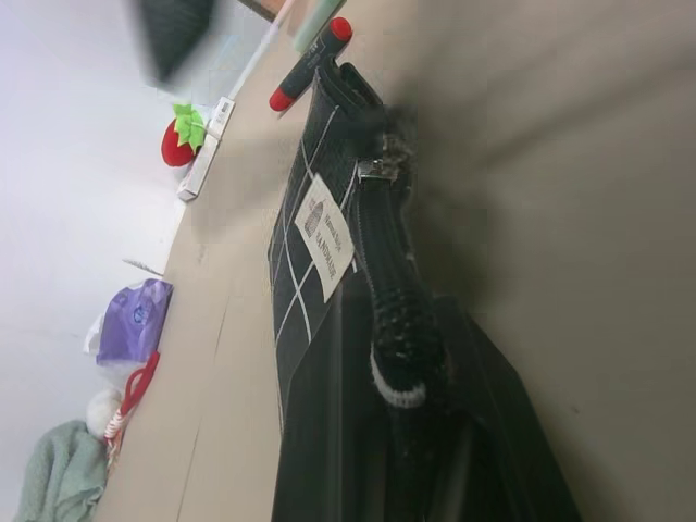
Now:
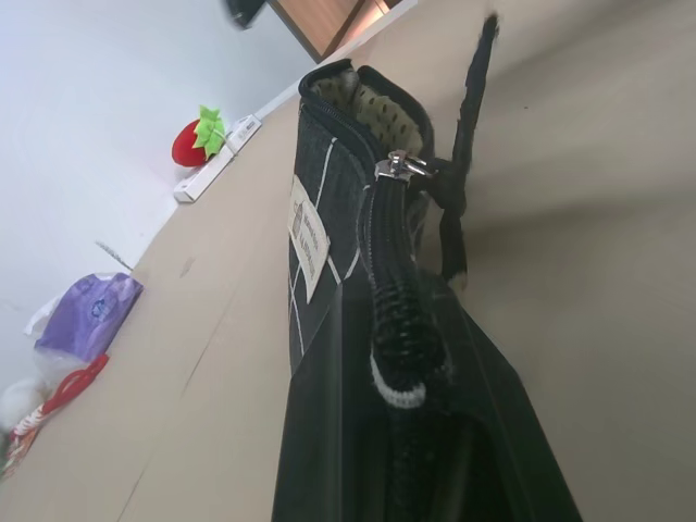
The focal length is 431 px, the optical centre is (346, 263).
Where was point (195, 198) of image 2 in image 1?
[196, 193]
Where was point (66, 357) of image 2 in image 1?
[125, 363]
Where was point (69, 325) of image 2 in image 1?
[119, 336]
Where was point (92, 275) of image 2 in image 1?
[126, 288]
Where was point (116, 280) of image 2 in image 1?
[147, 285]
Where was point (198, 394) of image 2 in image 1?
[231, 357]
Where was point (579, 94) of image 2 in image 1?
out of view
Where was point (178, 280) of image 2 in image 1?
[198, 269]
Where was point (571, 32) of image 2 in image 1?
out of view
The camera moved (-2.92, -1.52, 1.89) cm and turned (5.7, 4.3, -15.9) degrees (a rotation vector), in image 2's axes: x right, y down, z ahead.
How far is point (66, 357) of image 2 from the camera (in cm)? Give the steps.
Match in image 1: (125, 363)
Lens distortion: small
Corrected for the turn = (125, 363) rotated by (-5.7, -4.3, 15.9) degrees = (51, 340)
Parallax in y = 340 - 357 = -17 px
Pixels from centre = 340 - 263 = 77 px
Depth = (focal length · move down - pixels from centre · move ahead) / parallax = (431 · (-1.52) - 77 · 1.89) / (-17) = (-655.12 - 145.53) / (-17) = -800.65 / (-17) = 47.1 cm
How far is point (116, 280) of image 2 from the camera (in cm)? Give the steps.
Match in image 1: (147, 285)
Lens distortion: small
Corrected for the turn = (147, 285) rotated by (-5.7, -4.3, 15.9) degrees = (101, 267)
Parallax in x = 101 - 116 = -15 px
Pixels from centre = 101 - 346 = -245 px
Depth = (focal length · move right - pixels from centre · move ahead) / parallax = (431 · (-2.92) - (-245) · 1.89) / (-15) = (-1258.52 - (-463.05)) / (-15) = -795.47 / (-15) = 53.0 cm
